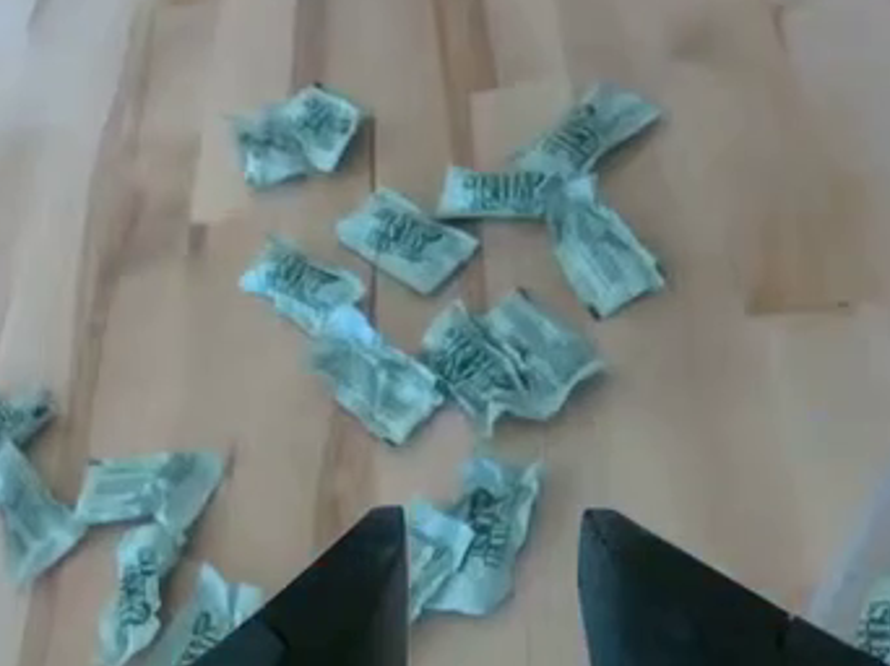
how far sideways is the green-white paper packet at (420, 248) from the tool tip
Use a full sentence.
Measured sideways from the fingers, the position of the green-white paper packet at (420, 248) is 1.1 centimeters left.
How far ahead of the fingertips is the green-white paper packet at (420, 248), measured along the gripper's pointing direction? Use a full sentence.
For the fingertips to be even with the green-white paper packet at (420, 248), the arm must advance 23.6 centimeters.
